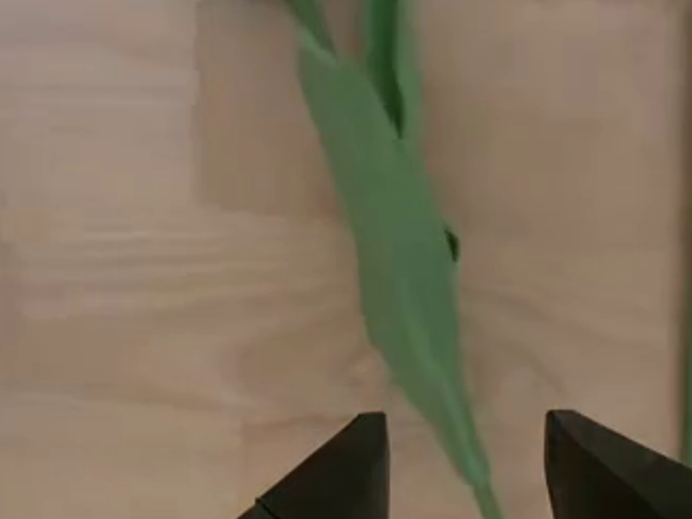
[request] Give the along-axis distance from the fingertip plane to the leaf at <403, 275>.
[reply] 4.4 centimeters
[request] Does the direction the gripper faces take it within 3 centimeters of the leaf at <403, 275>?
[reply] yep
